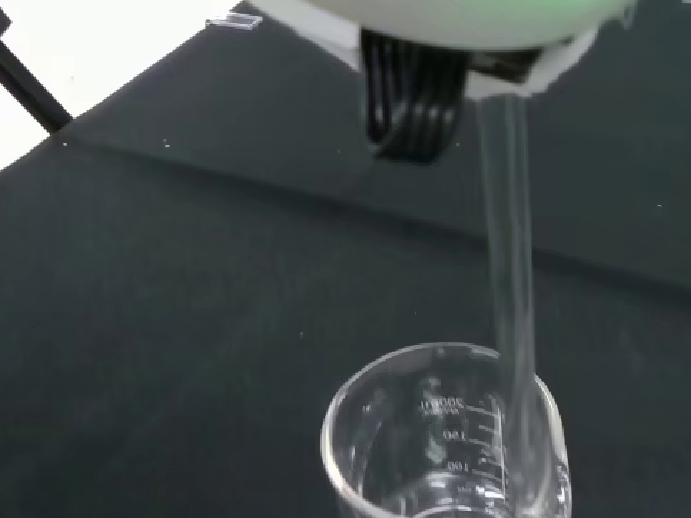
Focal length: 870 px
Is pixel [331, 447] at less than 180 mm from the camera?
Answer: no
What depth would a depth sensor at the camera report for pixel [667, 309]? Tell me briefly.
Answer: The range from the camera to pixel [667, 309] is 398 mm.
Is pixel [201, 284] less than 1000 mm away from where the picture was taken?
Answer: yes
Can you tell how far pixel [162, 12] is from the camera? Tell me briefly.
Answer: Pixel [162, 12] lies at roughly 2629 mm from the camera.
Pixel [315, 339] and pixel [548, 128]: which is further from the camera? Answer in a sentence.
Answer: Checking pixel [315, 339] against pixel [548, 128], the farther from the camera turns out to be pixel [548, 128].
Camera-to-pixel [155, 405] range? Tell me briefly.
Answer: The image puts pixel [155, 405] at a depth of 399 mm.
